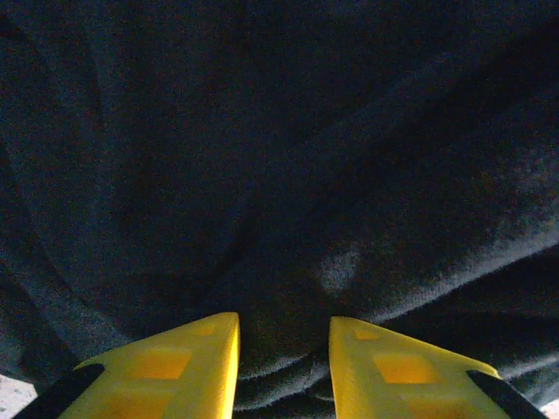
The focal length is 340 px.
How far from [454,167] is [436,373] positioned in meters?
0.046

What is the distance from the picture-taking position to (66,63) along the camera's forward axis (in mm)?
109

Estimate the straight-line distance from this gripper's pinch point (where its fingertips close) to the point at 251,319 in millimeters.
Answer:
10

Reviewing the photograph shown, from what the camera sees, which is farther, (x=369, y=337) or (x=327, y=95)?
(x=327, y=95)

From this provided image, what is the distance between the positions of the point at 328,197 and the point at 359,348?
0.142 feet

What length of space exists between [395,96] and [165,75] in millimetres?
69

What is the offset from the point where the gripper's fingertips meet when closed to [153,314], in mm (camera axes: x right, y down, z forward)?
(-42, 0, 16)

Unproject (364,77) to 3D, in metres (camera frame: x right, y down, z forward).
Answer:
(0.026, -0.041, 0.104)

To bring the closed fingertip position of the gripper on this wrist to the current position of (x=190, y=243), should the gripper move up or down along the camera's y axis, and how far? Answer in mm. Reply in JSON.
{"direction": "up", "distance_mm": 23}

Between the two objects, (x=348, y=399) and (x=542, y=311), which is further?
(x=542, y=311)

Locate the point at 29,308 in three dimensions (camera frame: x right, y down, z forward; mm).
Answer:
(-93, 37, 125)

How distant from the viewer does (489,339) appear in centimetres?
10.2

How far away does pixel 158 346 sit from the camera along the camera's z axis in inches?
2.82

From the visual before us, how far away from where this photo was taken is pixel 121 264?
0.344ft

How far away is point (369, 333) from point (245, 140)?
0.216ft

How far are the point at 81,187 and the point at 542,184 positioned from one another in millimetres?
130

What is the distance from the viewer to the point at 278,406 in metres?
0.114

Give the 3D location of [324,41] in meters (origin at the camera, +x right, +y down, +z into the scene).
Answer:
(0.014, -0.052, 0.104)

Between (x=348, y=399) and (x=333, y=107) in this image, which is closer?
(x=348, y=399)

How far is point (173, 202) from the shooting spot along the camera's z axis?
0.358 feet

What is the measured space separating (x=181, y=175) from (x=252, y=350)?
5.7cm

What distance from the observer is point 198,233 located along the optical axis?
10.8cm

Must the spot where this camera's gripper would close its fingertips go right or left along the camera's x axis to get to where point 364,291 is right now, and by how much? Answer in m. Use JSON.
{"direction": "right", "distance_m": 0.020}

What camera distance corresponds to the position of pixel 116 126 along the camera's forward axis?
0.105 meters

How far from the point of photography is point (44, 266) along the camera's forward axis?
0.380 feet
